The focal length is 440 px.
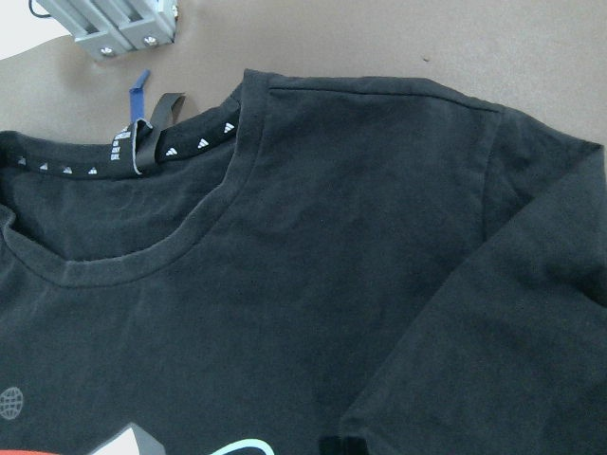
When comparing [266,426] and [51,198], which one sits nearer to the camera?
[266,426]

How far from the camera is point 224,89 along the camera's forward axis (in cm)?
27.7

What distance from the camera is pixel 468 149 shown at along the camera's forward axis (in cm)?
22.3

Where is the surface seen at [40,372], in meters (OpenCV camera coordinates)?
(-0.151, 0.084, 0.250)

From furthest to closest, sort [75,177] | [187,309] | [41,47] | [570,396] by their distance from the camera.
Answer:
[41,47] > [75,177] > [187,309] > [570,396]

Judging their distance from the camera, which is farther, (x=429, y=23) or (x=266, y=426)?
(x=429, y=23)

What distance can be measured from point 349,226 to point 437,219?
1.74 inches

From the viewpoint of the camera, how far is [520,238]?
7.97 inches

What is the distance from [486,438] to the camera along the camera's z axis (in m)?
0.18

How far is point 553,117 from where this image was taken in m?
0.22

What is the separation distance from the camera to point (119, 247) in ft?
0.85

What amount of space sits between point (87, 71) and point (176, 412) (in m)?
0.24

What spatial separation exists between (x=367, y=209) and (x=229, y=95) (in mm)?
118

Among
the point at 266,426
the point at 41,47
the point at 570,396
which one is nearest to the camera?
the point at 570,396

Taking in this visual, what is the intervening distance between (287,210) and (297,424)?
107mm

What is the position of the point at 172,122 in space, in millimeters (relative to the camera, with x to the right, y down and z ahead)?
(-84, -66, 279)

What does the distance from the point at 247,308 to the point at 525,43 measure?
20.7cm

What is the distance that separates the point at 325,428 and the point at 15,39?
370mm

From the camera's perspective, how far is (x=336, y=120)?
0.24 m

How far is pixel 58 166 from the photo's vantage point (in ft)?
0.95

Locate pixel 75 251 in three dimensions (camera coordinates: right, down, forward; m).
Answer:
(-0.139, 0.016, 0.266)

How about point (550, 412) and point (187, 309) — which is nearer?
point (550, 412)

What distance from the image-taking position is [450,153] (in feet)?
0.73
